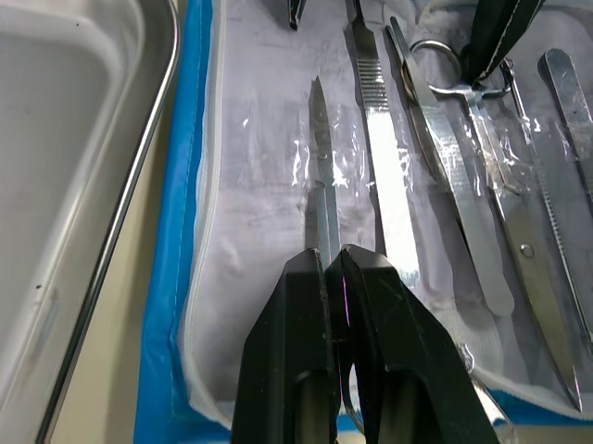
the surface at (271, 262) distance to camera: 11.4 centimeters
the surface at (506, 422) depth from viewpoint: 10.1 centimeters
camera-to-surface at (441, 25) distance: 15.7 centimeters
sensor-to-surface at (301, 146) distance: 12.9 centimeters
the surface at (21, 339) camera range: 10.5 centimeters
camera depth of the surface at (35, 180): 12.0 centimeters
